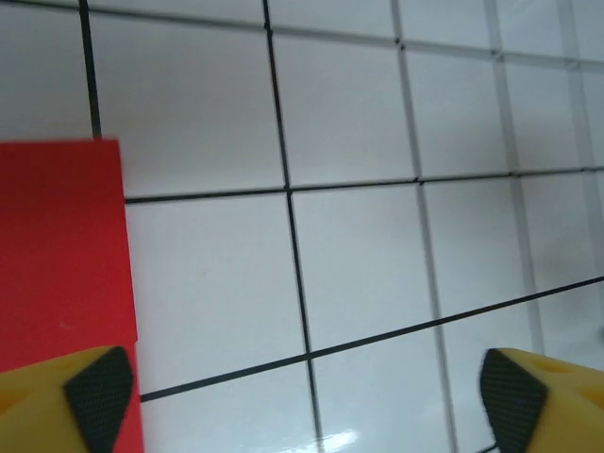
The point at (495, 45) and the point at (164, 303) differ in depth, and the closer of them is the point at (164, 303).
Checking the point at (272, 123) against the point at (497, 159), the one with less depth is the point at (272, 123).
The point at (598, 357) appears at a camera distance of 32.7 centimetres.
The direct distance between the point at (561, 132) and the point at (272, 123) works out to 27.2 centimetres.
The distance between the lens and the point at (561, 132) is 33.0 centimetres.
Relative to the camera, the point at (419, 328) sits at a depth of 25.5 centimetres.
